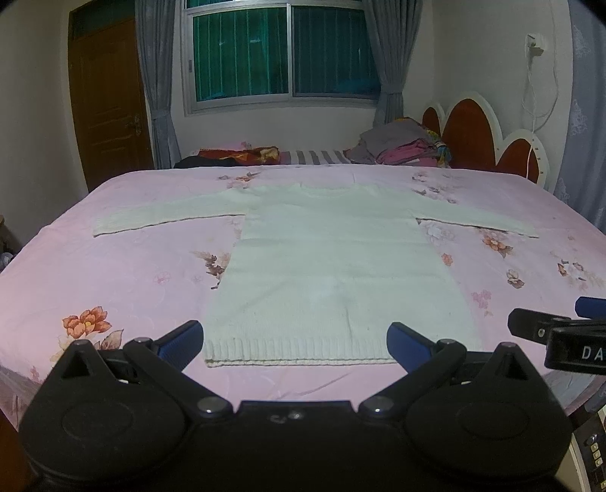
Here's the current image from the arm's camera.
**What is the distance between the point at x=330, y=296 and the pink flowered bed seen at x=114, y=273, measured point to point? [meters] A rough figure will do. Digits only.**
0.37

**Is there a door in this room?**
Yes, there is a brown door at the back left.

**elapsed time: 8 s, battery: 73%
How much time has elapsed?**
8 s

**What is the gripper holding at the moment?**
Nothing, it looks empty.

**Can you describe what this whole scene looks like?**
It's a bedroom with a large bed covered in a pink floral sheet, and a pale long-sleeved sweater is spread flat on top. Behind it are a window with grey curtains, a wooden door and some piled fabric. Black gripper parts with blue pads show along the bottom of the view.

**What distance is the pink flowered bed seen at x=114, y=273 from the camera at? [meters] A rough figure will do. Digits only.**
0.42

